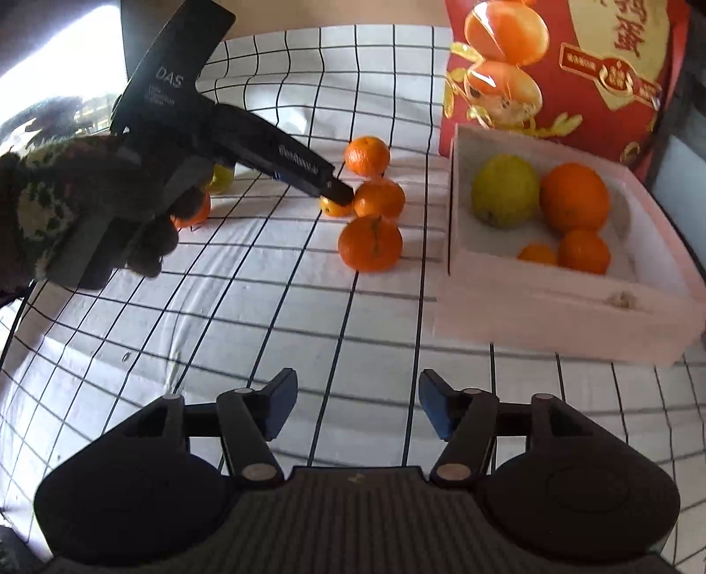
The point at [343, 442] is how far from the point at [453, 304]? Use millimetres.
approximately 94 millimetres
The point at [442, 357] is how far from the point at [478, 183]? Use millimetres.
approximately 151 millimetres
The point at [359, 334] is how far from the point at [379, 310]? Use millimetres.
approximately 23 millimetres
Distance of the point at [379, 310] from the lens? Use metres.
approximately 0.215 metres
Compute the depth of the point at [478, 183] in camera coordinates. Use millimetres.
approximately 248 millimetres
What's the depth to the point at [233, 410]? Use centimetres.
approximately 7.9 centimetres
